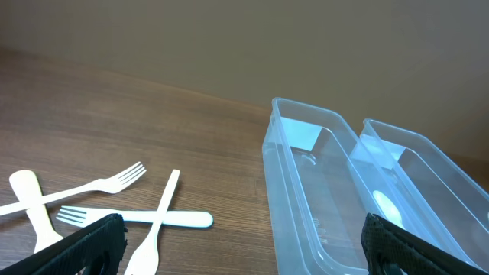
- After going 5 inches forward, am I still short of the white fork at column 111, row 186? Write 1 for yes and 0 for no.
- 1
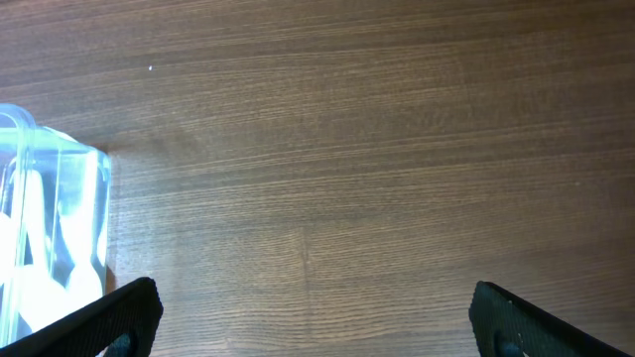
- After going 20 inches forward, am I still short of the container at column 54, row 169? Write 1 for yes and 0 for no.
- 0
